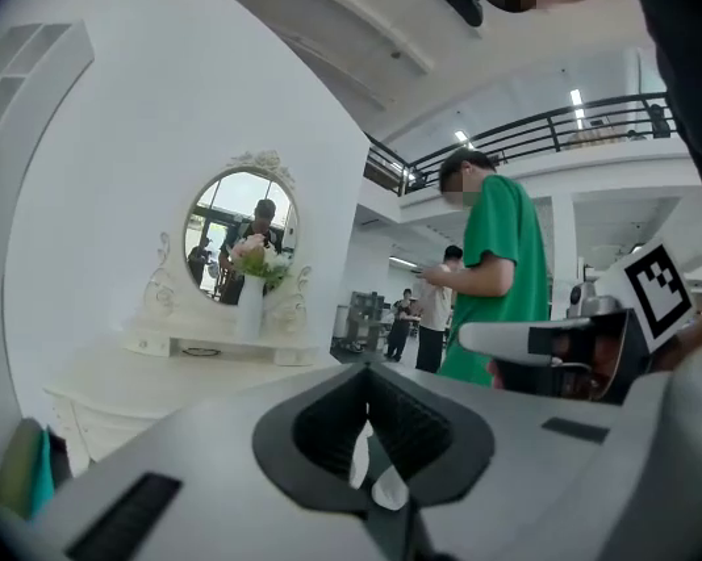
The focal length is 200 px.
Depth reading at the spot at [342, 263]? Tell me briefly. Estimated at 102.6 cm.
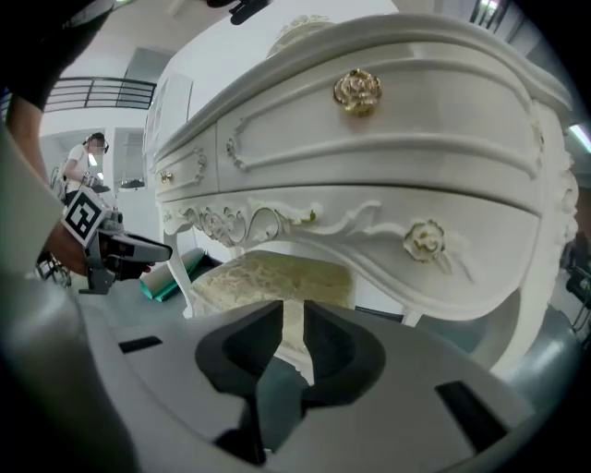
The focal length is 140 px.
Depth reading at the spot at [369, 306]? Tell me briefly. Estimated at 55.0 cm.
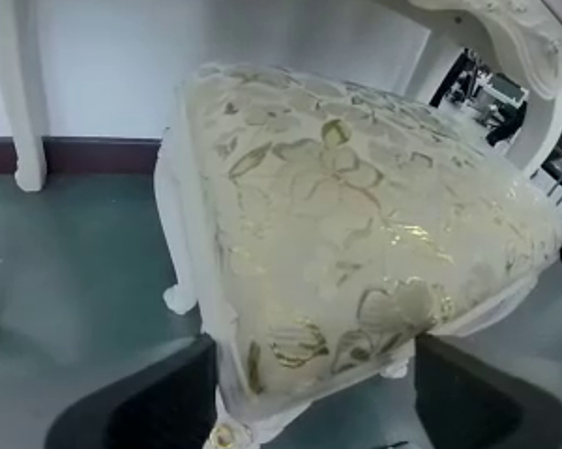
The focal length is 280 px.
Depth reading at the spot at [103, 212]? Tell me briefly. Estimated at 61.6 cm.
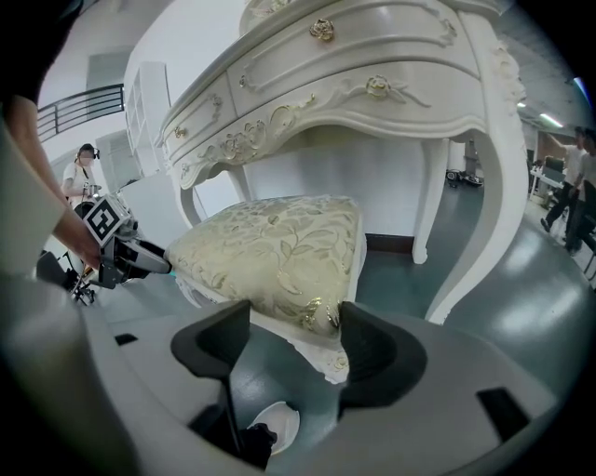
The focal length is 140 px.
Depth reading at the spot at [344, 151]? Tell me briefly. Estimated at 50.5 cm.
